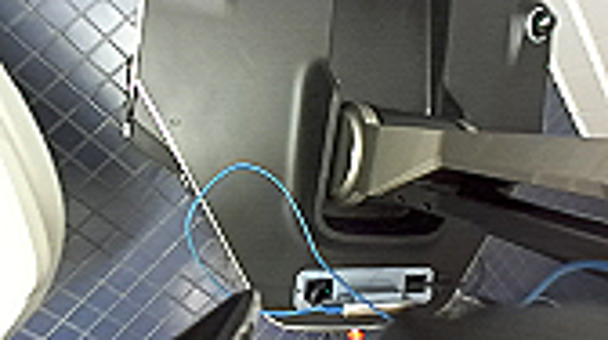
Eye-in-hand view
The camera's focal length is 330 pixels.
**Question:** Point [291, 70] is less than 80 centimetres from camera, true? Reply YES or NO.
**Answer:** YES

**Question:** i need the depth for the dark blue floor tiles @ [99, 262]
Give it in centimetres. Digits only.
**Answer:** 67.0

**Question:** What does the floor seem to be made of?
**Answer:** square tiles

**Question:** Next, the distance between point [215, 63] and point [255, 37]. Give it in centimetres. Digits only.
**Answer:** 5.9

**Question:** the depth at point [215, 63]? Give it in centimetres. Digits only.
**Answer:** 38.0

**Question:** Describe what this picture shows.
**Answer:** A dark grey piece of equipment with a metallic arm-like part and a looped blue cable stands on a blue tiled floor, with a white curved object at the left edge.

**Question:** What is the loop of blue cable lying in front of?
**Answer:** a dark grey panel

